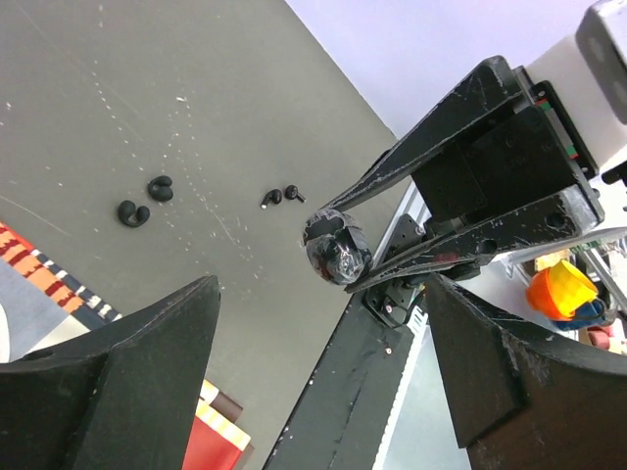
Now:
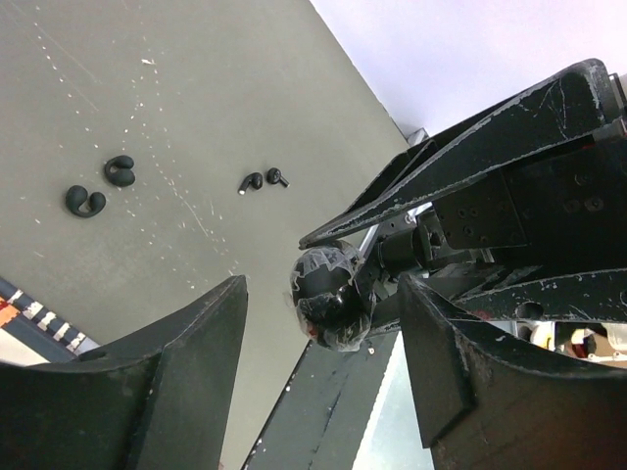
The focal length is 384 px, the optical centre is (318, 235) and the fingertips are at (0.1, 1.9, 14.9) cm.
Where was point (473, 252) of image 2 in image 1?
[453, 221]
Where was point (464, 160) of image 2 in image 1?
[423, 139]
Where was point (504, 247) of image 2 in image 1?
[473, 210]
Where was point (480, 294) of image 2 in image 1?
[449, 239]
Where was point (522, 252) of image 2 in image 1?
[485, 210]
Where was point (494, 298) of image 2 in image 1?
[459, 240]
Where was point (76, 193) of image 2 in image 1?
[127, 206]
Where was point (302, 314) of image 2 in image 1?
[310, 253]
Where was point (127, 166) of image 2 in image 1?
[167, 184]
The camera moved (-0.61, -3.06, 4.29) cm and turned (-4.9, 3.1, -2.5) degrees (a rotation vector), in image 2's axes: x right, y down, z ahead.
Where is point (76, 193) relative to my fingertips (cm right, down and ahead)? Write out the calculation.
In image 1: (127, 206)
Lens distortion: small
With the camera's turn undone = (127, 206) rotated by (4.9, -3.1, 2.5) degrees = (100, 162)
Shift in y = 162 - 193 = -31 px
Pixels from centre = 162 - 235 = -73 px
Depth = (focal length × move down - pixels from centre × move ahead) / shift = (384 × (-3.06) - (-73) × 4.29) / (-31) = (-1175.04 - (-313.17)) / (-31) = -861.87 / (-31) = 27.8 cm
Right of the camera ≈ -17.8 cm
Down from the camera ≈ -3.1 cm
Offset = (right, down, depth) - fingertips = (-17.8, -3.1, 27.8) - (0.1, 1.9, 14.9) = (-17.9, -5.0, 12.9) cm
If I closed now, would that point be between the fingertips? no
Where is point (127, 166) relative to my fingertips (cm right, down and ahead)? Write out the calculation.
In image 1: (167, 184)
Lens distortion: small
With the camera's turn undone = (167, 184) rotated by (4.9, -3.1, 2.5) degrees = (143, 141)
Shift in y = 141 - 166 = -25 px
Pixels from centre = 141 - 235 = -94 px
Depth = (focal length × move down - pixels from centre × move ahead) / shift = (384 × (-3.06) - (-94) × 4.29) / (-25) = (-1175.04 - (-403.26)) / (-25) = -771.78 / (-25) = 30.9 cm
Right of the camera = (x - centre x) × depth / focal length = (127 - 318) × 30.9 / 384 = -15.4 cm
Down from the camera = (y - centre y) × depth / focal length = (166 - 235) × 30.9 / 384 = -5.6 cm
Offset = (right, down, depth) - fingertips = (-15.4, -5.6, 30.9) - (0.1, 1.9, 14.9) = (-15.5, -7.5, 16.0) cm
If I closed now, would that point be between the fingertips? no
